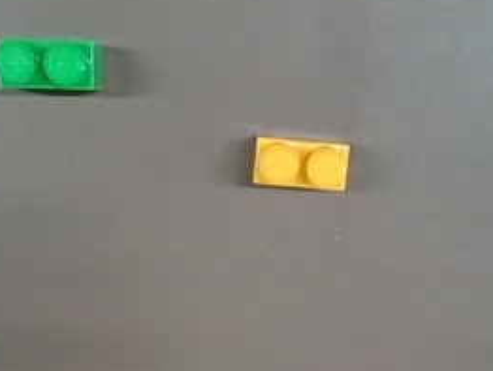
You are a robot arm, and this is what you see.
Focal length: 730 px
Splitting the photo down the middle, which half would be wrong to throw away if the green two-stud brick at (29, 63) is needed, left or right?

left

Turned a quarter turn clockwise, would the green two-stud brick at (29, 63) sit above the small yellow-orange two-stud plastic block at (286, 164) in the picture?

yes

